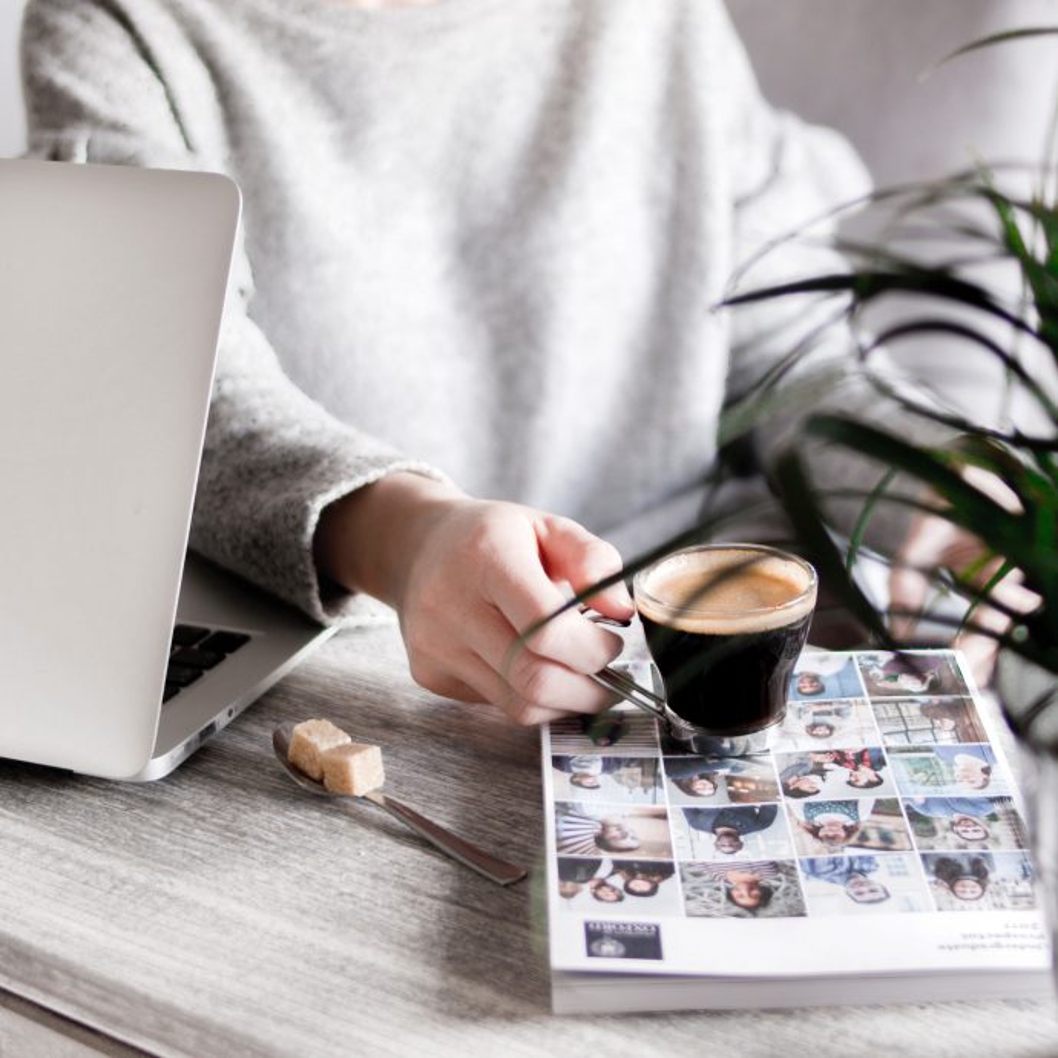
The physical width of the magazine comes out to seven inches.
The estimated distance from the glass espresso cup at x=722, y=641 to the magazine at x=796, y=853 is three inches.
Seen from the camera, the laptop keyboard lies at a depth of thirty-two inches.
